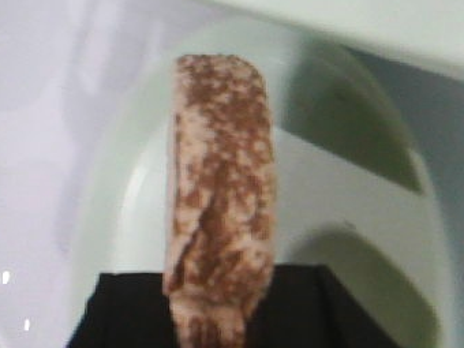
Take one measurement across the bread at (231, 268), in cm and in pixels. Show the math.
Physical size ≈ 1.4 cm
Endpoints: (167, 266), (272, 270)
Size in pixels = √((272 − 167)² + (270 − 266)²) = 105 px
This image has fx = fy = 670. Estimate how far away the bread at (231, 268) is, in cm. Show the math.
Distance = focal length × physical size / size in pixels = 670 × 1.4 / 105 = 8.9 cm
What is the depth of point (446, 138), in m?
0.19
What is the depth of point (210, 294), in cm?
9.2
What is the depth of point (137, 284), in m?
0.10
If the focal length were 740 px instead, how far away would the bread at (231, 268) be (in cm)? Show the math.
Distance = focal length × physical size / size in pixels = 740 × 1.4 / 105 = 9.9 cm
